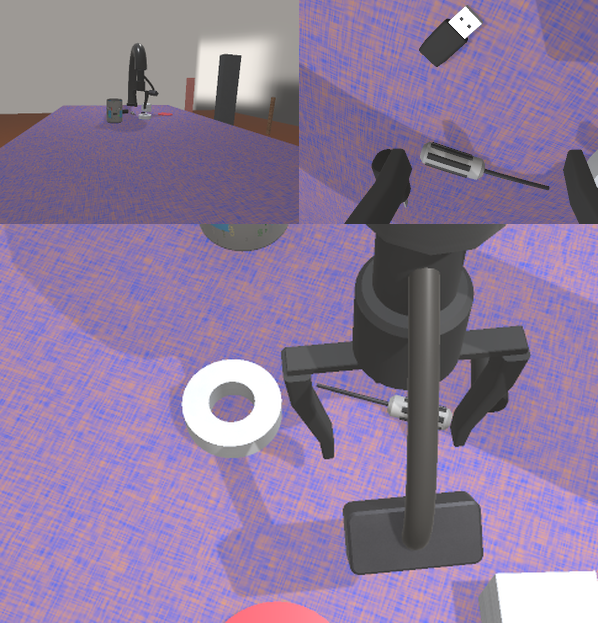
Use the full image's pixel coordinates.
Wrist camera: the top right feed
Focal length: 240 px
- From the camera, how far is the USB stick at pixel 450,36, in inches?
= 4.5
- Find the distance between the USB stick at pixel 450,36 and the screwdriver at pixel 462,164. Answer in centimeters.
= 8.3
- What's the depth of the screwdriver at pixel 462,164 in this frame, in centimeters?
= 15.7
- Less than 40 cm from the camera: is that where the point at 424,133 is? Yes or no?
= Yes.
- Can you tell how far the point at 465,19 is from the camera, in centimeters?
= 10.9
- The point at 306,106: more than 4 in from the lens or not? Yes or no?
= Yes.
